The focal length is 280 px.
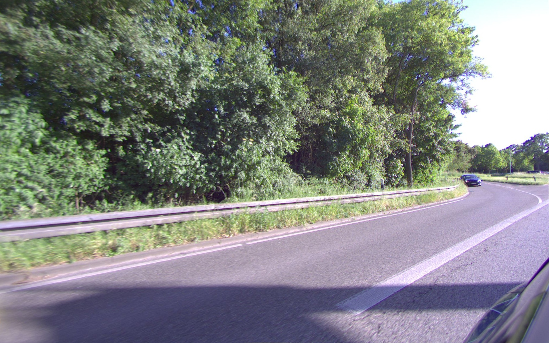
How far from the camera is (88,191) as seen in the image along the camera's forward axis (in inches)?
306

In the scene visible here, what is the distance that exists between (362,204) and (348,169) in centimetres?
382

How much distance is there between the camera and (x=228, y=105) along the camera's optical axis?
9771mm

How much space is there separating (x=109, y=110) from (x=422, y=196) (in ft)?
44.9

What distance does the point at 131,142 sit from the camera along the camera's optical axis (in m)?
8.69

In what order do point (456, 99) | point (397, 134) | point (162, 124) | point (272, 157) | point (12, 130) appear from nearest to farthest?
1. point (12, 130)
2. point (162, 124)
3. point (272, 157)
4. point (397, 134)
5. point (456, 99)

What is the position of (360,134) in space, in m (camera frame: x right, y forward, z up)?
(4.12, 13.10, 1.49)

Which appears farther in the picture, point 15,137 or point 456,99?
point 456,99

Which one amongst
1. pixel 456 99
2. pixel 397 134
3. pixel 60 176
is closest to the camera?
pixel 60 176

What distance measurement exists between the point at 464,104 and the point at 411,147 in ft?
25.4

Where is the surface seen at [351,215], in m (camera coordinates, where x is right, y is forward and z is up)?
(2.59, 9.06, -1.45)

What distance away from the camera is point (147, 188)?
917 centimetres

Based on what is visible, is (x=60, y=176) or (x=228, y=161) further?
(x=228, y=161)

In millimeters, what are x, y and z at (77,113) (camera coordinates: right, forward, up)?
(-5075, 7470, 1389)

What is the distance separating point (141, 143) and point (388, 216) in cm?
843

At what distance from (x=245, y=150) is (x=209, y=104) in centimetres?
219

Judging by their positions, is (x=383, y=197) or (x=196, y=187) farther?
(x=383, y=197)

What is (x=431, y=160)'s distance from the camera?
21.6m

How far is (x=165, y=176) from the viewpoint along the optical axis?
336 inches

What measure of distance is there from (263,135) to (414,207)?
24.1 feet

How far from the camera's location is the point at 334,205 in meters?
8.93

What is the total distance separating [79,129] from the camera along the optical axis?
706 cm

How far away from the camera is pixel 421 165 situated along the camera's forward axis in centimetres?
2322
